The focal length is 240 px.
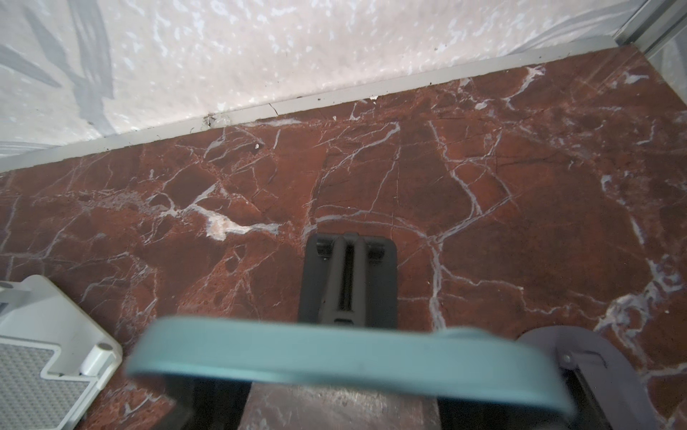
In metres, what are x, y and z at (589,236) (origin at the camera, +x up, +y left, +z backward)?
(-0.014, -0.197, -0.187)

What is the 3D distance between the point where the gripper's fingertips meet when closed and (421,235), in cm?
12.8

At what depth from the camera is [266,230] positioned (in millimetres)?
205

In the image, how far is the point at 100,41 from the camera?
7.94 inches

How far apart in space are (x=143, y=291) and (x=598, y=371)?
12.52 inches

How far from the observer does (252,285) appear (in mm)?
190

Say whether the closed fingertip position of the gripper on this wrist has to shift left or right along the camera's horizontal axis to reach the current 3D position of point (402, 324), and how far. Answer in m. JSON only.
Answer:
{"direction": "right", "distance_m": 0.050}

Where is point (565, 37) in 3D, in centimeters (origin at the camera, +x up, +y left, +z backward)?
(18.9, -26.1, -27.3)

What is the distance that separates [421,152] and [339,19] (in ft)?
0.443

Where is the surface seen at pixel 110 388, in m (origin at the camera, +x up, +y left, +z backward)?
(-0.114, 0.159, -0.172)

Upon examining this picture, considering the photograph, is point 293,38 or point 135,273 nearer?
point 135,273

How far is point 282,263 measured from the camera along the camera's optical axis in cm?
19.5

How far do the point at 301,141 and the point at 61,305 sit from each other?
0.222 m

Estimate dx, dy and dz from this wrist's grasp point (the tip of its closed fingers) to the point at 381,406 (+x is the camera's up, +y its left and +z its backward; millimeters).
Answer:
(-64, -31, -61)

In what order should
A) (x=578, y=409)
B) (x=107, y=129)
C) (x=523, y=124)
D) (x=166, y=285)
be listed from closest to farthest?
(x=578, y=409), (x=166, y=285), (x=523, y=124), (x=107, y=129)

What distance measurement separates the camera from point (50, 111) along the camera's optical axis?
0.797 ft

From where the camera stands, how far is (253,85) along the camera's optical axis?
0.848 ft

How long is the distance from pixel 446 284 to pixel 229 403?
6.33 inches

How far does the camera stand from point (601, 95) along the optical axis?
0.752 feet

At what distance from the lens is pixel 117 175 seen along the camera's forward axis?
0.235 metres

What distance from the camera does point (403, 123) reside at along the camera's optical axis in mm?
234

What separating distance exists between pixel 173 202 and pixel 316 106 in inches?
6.35

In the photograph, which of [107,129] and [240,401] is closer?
[240,401]

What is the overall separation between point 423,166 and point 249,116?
18.2 centimetres

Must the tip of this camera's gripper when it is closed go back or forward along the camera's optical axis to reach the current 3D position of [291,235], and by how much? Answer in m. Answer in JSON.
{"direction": "forward", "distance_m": 0.108}

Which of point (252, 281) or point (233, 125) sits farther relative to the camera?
point (233, 125)

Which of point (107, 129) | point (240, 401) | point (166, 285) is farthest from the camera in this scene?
point (107, 129)
